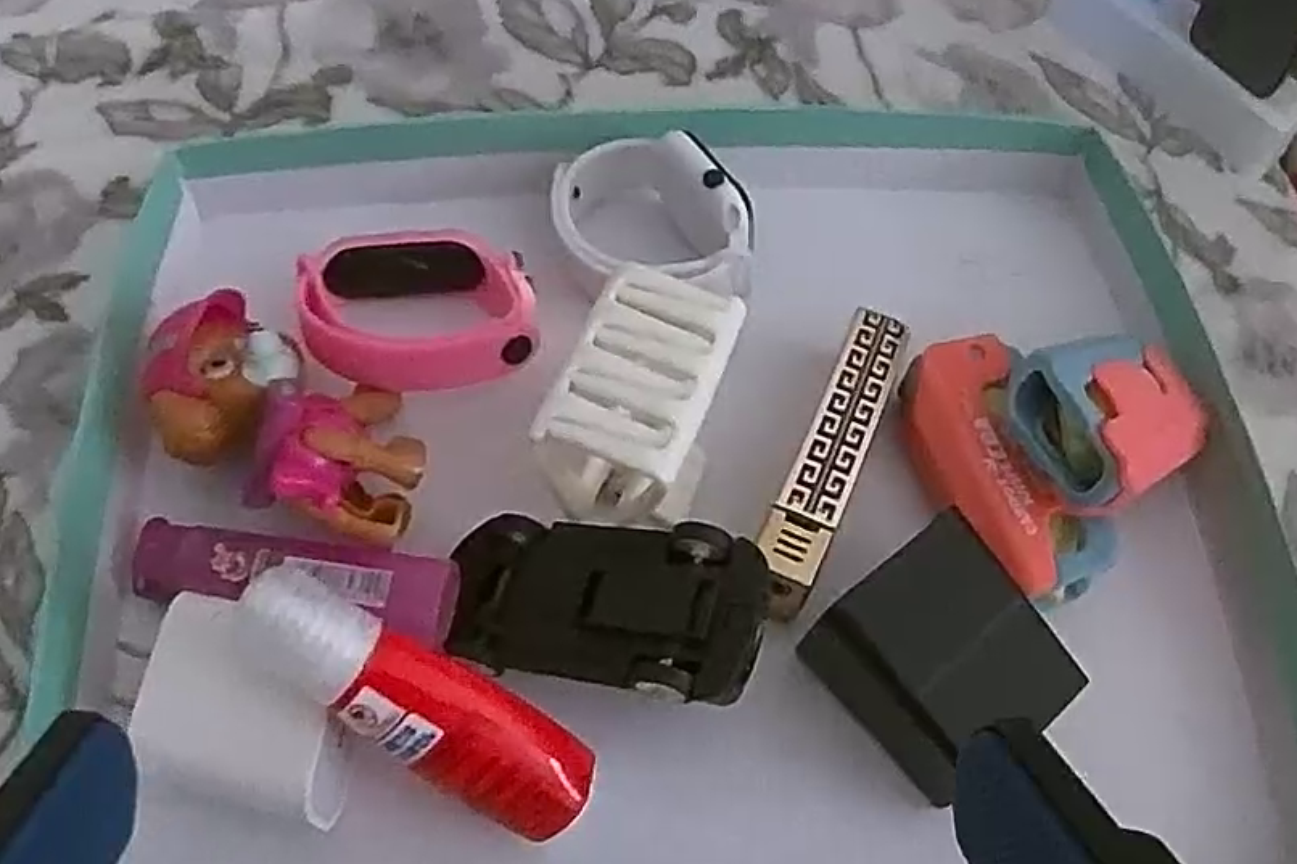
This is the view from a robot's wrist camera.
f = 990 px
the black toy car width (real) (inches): 1.3
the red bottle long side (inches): 3.0
